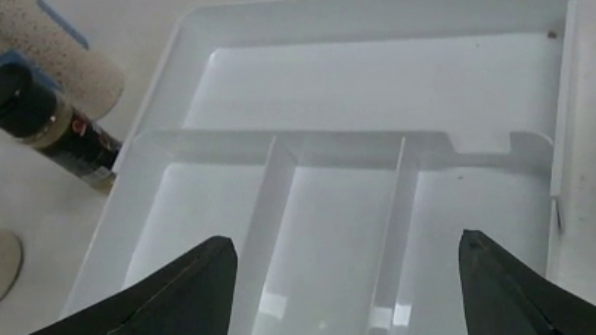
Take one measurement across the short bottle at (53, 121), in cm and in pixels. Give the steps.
Actual size ≈ 3.5 cm
Opposite edges: (37, 149), (66, 100)
Size in the image = √((66 − 37)² + (149 − 100)²) = 57 px
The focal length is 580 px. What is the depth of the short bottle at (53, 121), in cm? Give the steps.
Depth = focal length × actual size / size in the image = 580 × 3.5 / 57 = 35.6 cm
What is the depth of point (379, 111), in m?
0.369
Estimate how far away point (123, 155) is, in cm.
36.7
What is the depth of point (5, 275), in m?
0.397
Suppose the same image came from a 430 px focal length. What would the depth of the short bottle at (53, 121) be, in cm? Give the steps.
Depth = focal length × actual size / size in the image = 430 × 3.5 / 57 = 26.4 cm
